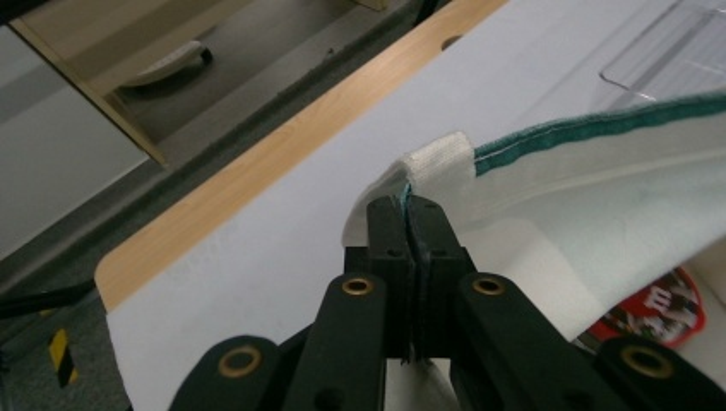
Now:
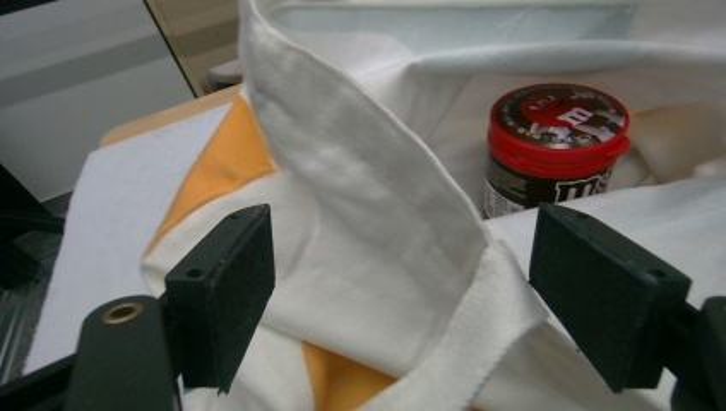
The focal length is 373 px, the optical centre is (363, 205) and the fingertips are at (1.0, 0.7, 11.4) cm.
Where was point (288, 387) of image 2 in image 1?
out of view
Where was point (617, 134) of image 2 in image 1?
[697, 314]
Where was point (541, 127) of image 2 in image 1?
[637, 319]
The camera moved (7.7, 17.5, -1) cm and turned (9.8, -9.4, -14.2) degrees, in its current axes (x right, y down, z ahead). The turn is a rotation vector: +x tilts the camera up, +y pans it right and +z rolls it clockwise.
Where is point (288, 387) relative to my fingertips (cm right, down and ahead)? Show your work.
In image 1: out of view, so can't triangulate
Depth by eye ≈ 15.3 cm
Right of the camera = (x - centre x) × depth / focal length = (288 - 363) × 15.3 / 373 = -3.1 cm
Down from the camera = (y - centre y) × depth / focal length = (387 - 205) × 15.3 / 373 = 7.5 cm
From the fingertips = (right, down, depth) - fingertips = (-3.1, 7.5, 15.3) - (1.0, 0.7, 11.4) = (-4.1, 6.8, 3.9) cm
Would the fingertips close on that exact spot? no
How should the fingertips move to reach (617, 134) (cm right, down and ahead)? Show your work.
In image 1: (697, 314)
Lens distortion: small
Without the rotation = (697, 314) rotated by (-9.8, 9.4, 14.2) degrees = (811, 532)
Parallax in y = 532 - 134 = 398 px
Pixels from centre = 532 - 205 = 327 px
Depth = (focal length × move down - pixels from centre × move ahead) / parallax = (373 × 17.5 - 327 × (-1)) / 398 = (6527.5 - (-327)) / 398 = 6854.5 / 398 = 17.2 cm
Right of the camera = (x - centre x) × depth / focal length = (617 - 363) × 17.2 / 373 = 11.7 cm
Down from the camera = (y - centre y) × depth / focal length = (134 - 205) × 17.2 / 373 = -3.3 cm
From the fingertips = (right, down, depth) - fingertips = (11.7, -3.3, 17.2) - (1.0, 0.7, 11.4) = (10.7, -4.0, 5.8) cm
Would the fingertips close on that exact spot? no
